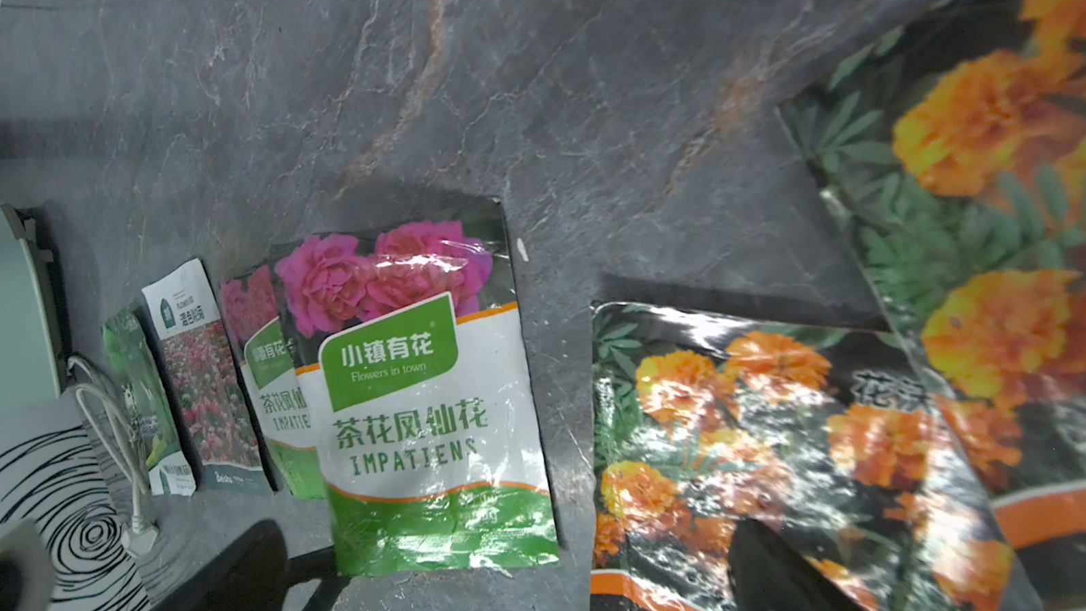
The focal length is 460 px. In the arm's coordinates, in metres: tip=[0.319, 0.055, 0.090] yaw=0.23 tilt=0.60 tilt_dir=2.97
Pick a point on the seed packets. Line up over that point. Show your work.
Seed packets: at (436, 411)
Going straight down, the gripper lands at: (633, 389)
Gap right in the picture ≈ -0.075 m
Gap up in the picture ≈ -0.022 m
Picture right, in the arm's axes = (cos(yaw), sin(yaw)) = (cos(0.23), sin(0.23)) = (0.974, 0.228)
Picture up, in the arm's axes = (-sin(yaw), cos(yaw)) = (-0.228, 0.974)
Move = gap right × picture right + gap up × picture up = -0.075 × (0.974, 0.228) + (-0.022) × (-0.228, 0.974) = (-0.068, -0.039) m
Target = tip + move = (0.319, 0.055) + (-0.068, -0.039) = (0.251, 0.016) m
Distance to move = √((-0.068)² + (-0.039)²) = 0.078 m
Lined up before the move (within 0.02 m)? 0.078 ≥ 0.02, so no
